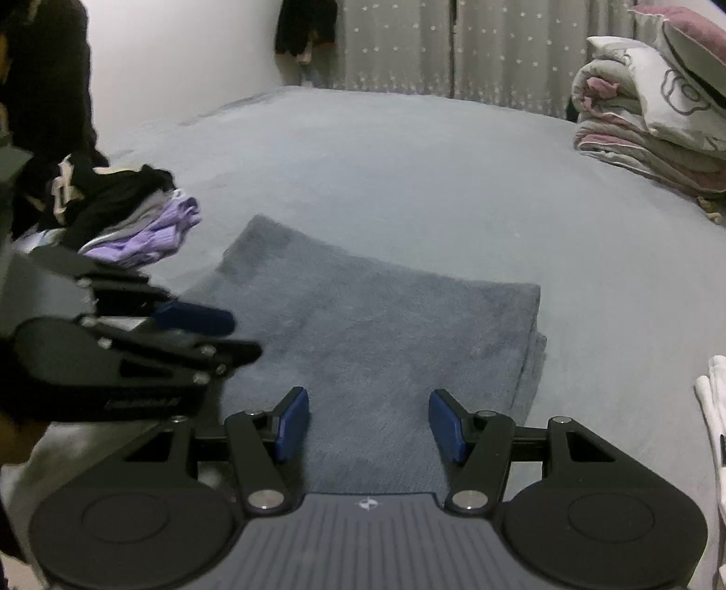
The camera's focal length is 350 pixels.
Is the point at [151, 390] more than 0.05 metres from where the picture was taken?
Yes
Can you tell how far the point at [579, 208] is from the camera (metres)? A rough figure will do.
0.41 metres
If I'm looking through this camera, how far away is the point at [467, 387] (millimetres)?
171 millimetres
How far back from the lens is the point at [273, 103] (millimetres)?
1247 millimetres
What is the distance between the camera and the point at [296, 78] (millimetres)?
2431 millimetres
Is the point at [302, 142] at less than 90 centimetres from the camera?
Yes
